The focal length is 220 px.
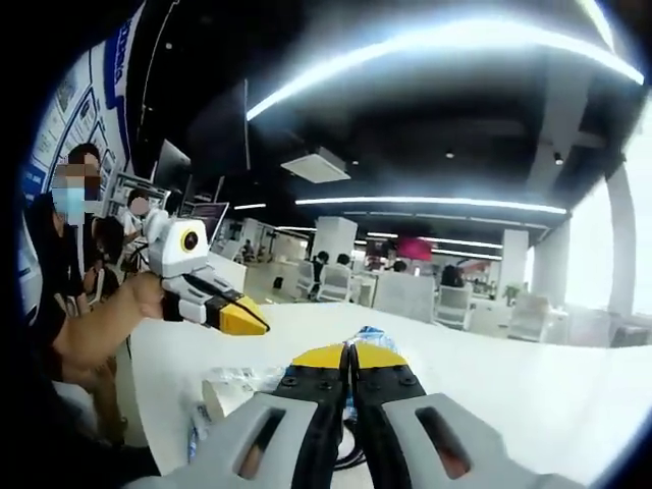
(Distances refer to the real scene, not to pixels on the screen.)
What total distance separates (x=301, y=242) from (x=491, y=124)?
4.35 metres

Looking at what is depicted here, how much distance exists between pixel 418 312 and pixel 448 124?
7.423ft

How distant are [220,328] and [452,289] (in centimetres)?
282.9

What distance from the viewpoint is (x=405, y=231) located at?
5.06m

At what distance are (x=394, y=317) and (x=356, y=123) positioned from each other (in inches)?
99.79

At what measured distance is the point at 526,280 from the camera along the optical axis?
12.724 feet

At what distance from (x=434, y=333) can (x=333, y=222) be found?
4183mm

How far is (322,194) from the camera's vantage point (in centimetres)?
508.6

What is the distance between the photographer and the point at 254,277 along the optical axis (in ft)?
15.07

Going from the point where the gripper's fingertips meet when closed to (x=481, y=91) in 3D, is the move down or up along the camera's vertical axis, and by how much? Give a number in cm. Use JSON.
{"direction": "up", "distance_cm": 170.2}

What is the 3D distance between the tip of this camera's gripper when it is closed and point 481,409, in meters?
0.40

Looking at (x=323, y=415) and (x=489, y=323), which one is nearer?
(x=323, y=415)

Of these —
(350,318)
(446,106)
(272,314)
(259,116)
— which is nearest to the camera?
(272,314)

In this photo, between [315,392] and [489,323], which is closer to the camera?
[315,392]

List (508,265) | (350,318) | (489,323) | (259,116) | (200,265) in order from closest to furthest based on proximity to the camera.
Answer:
(200,265) < (350,318) < (489,323) < (259,116) < (508,265)

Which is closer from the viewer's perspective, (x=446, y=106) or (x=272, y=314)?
(x=272, y=314)

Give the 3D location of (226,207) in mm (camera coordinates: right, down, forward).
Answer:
(-458, -156, 726)

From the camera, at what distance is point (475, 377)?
0.43 meters

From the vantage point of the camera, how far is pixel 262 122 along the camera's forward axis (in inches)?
106.79

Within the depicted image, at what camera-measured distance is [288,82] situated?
5.545ft

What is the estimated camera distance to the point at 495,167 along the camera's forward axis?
8.744 feet

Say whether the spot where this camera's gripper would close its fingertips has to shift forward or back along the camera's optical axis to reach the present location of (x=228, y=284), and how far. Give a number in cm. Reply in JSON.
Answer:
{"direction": "forward", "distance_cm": 10.8}

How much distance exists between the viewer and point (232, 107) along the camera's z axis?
24.62 inches

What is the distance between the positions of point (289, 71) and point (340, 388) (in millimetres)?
2607

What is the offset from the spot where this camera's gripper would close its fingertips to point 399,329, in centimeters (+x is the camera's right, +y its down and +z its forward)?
(22.2, 30.0, 75.2)

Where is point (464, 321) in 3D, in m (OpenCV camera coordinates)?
(1.517, 0.946, 2.384)

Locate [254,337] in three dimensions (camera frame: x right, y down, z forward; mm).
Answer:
(-253, 246, 519)
